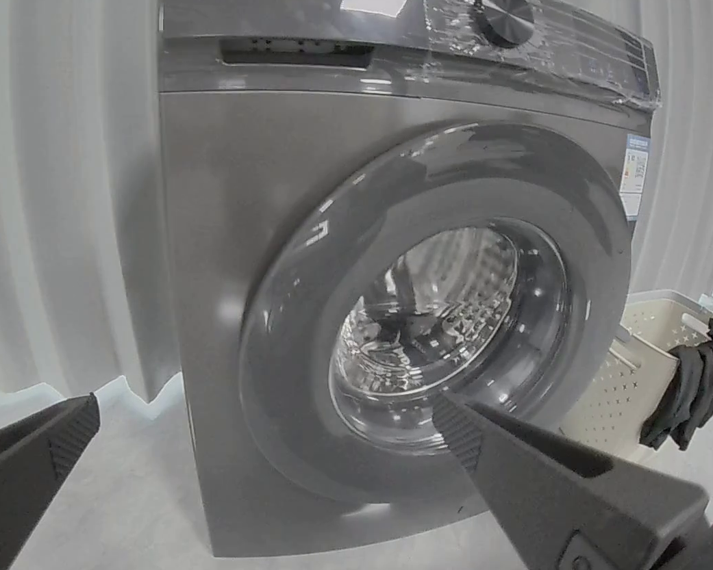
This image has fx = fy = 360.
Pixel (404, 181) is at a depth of 285 mm.
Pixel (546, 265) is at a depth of 426 mm.
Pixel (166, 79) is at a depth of 211 mm.
